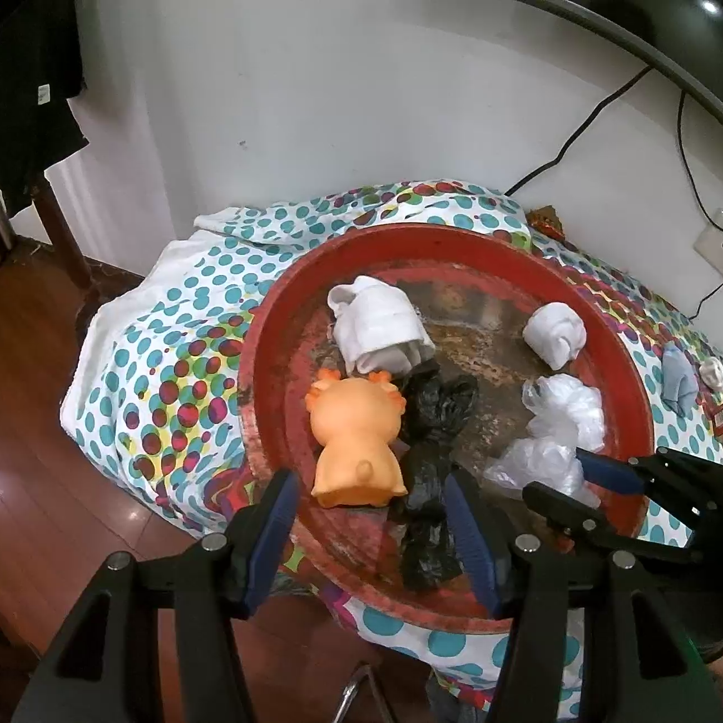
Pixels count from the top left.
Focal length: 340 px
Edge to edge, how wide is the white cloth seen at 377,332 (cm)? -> 5.5 cm
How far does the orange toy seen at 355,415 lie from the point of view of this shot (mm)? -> 180 mm
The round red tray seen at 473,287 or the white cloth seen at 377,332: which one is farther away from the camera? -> The round red tray
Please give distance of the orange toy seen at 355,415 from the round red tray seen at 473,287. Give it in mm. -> 201 mm
